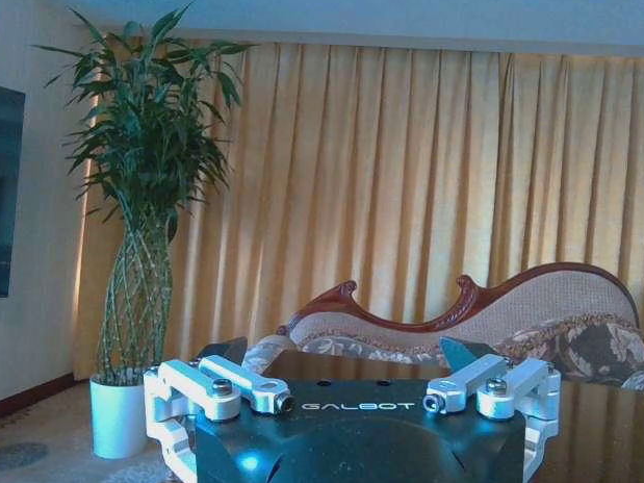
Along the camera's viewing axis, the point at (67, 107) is 248 cm out.
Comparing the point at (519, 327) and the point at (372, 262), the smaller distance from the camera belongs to the point at (519, 327).
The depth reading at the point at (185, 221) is 267 cm.
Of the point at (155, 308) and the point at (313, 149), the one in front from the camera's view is the point at (155, 308).
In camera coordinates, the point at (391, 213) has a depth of 255 cm.
